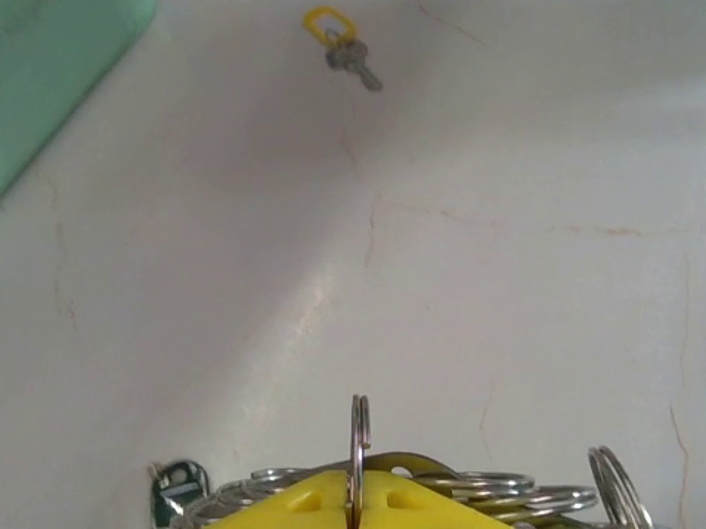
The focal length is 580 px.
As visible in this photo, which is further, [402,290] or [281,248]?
[281,248]

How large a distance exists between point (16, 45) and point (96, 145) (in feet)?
0.22

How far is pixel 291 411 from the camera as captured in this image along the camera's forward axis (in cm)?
23.0

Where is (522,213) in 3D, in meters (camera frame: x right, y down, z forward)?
(0.076, -0.023, 0.263)

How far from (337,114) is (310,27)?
0.09 m

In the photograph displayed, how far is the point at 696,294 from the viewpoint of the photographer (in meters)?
0.22

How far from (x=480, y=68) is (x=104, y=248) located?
0.743ft

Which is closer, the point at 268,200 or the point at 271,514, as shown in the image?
the point at 271,514

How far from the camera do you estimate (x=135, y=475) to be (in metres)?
0.23

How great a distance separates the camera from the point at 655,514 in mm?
183

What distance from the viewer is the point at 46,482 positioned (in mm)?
234

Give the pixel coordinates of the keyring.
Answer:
[358,438]

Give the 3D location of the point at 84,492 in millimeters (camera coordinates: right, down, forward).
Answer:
(-108, 92, 228)

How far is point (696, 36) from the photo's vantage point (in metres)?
0.30

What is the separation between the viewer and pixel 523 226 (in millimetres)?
259

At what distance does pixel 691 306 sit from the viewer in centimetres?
22.1

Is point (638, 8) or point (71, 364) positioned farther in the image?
point (638, 8)

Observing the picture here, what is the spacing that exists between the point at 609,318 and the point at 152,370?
193 mm
